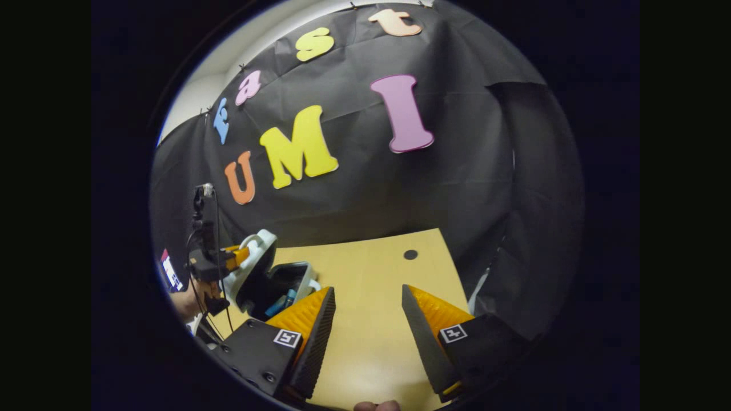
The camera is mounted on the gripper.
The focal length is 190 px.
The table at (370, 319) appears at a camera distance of 47.7 centimeters.
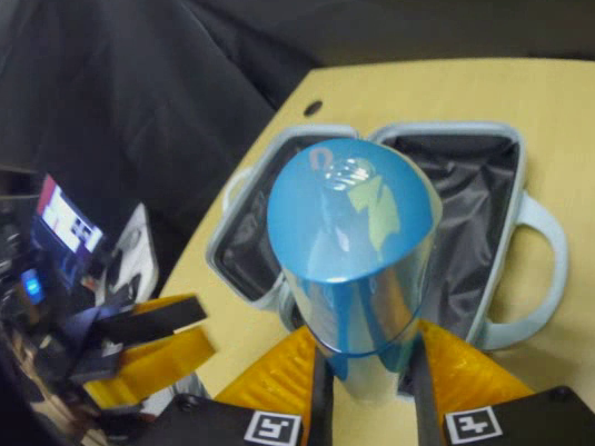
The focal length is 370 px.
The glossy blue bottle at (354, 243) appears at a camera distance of 6.1 centimeters.
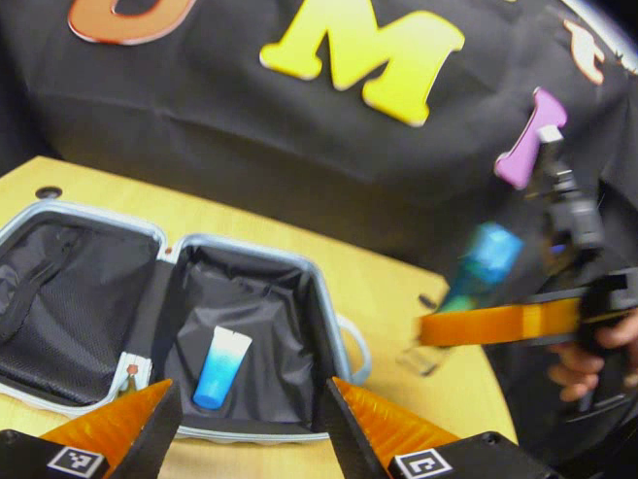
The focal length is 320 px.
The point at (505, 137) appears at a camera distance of 60.7 centimeters.
